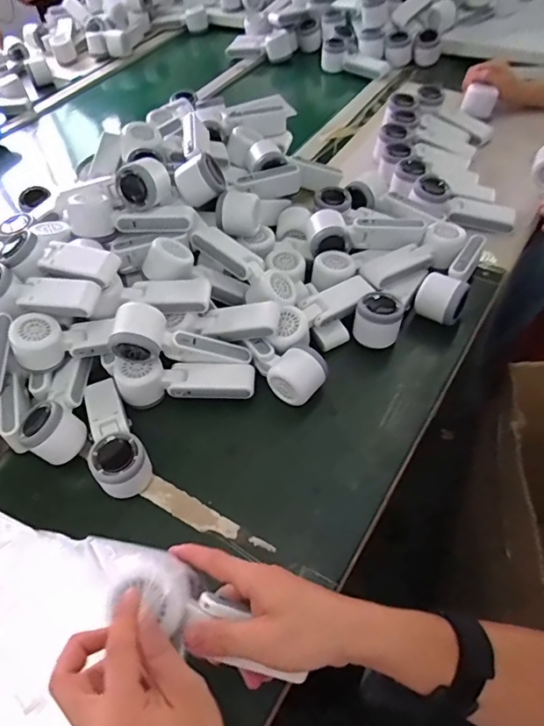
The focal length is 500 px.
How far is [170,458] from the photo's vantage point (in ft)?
1.860

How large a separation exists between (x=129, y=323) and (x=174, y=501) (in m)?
0.207

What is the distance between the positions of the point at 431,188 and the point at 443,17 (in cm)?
62.1

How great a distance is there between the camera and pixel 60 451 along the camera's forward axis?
1.808ft

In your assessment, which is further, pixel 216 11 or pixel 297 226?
pixel 216 11

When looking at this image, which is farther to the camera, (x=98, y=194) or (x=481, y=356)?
(x=481, y=356)

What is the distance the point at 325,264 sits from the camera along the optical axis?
69.4 cm

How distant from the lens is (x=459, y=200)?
2.660 ft

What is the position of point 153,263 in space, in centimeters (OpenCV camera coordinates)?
(-15.2, -12.5, 64.2)

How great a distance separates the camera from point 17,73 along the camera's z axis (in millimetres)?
1240

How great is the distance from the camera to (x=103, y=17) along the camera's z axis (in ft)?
4.635

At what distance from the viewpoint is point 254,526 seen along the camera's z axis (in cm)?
51.8

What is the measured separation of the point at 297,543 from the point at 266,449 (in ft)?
0.368

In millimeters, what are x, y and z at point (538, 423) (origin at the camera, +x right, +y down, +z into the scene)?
(578, 136, 1099)

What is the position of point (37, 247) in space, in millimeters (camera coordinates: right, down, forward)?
(-296, -144, 628)

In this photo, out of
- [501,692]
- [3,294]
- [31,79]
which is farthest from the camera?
[31,79]

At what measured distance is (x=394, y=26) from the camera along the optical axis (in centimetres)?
115.5

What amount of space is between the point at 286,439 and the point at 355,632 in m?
0.263

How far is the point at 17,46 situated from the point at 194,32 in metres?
0.482

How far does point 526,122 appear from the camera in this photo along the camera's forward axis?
3.151 feet

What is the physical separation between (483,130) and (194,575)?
914 mm

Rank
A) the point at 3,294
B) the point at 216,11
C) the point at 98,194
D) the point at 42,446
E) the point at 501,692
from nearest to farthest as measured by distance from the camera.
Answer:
the point at 501,692 < the point at 42,446 < the point at 3,294 < the point at 98,194 < the point at 216,11
